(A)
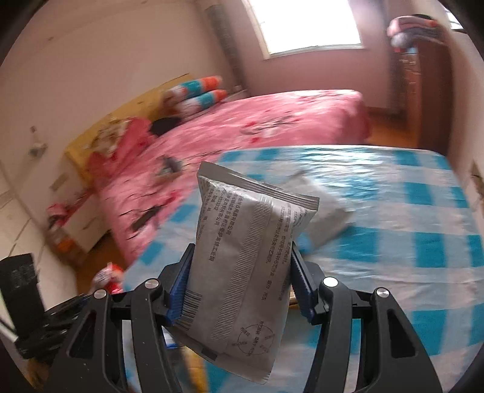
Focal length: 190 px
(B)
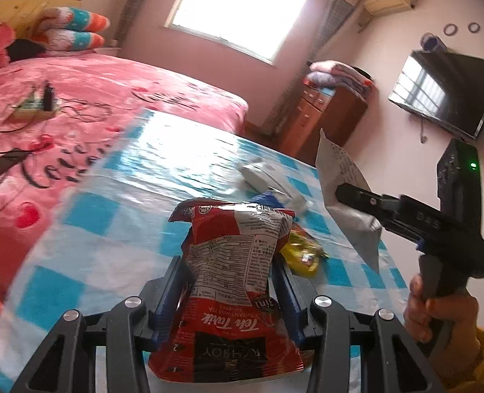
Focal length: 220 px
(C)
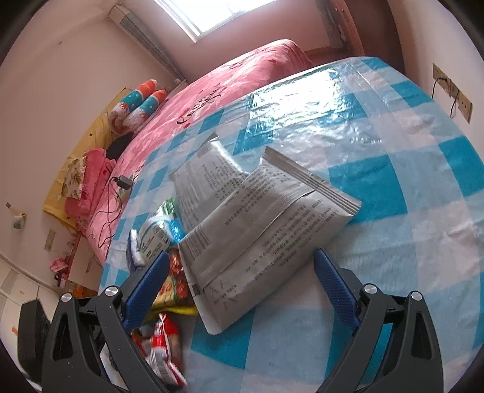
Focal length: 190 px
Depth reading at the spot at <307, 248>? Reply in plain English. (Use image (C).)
I'd estimate 113 millimetres.
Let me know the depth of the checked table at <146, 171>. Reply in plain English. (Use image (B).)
Around 299 millimetres.
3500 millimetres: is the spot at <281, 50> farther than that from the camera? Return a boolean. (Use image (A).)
false
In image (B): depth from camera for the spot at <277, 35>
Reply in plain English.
Its depth is about 2130 millimetres.
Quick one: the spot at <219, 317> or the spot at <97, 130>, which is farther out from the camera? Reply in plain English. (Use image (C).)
The farther one is the spot at <97, 130>.
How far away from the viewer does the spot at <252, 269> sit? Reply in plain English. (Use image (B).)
It's 100 millimetres away.
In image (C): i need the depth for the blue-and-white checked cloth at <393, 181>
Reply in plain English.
109 millimetres from the camera.
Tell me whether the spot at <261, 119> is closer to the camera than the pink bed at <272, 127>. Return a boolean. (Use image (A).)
false
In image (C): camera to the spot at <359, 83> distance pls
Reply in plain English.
I'd say 180 millimetres.
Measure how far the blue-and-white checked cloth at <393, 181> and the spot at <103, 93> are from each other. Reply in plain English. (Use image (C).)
Estimated: 2920 millimetres.
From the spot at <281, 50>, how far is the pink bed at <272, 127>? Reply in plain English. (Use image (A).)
Roughly 2220 millimetres in a straight line.
